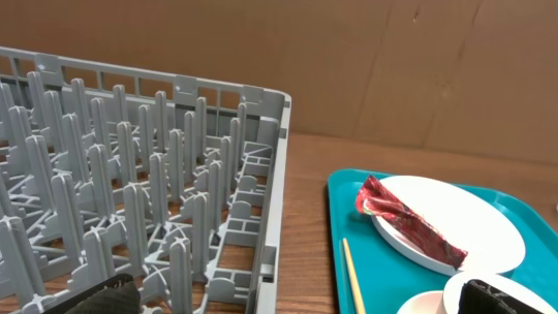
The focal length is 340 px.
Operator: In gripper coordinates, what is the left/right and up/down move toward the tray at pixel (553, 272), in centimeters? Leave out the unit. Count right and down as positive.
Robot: (+29.5, +20.1)
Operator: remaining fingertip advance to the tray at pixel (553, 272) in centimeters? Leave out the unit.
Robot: 22.8
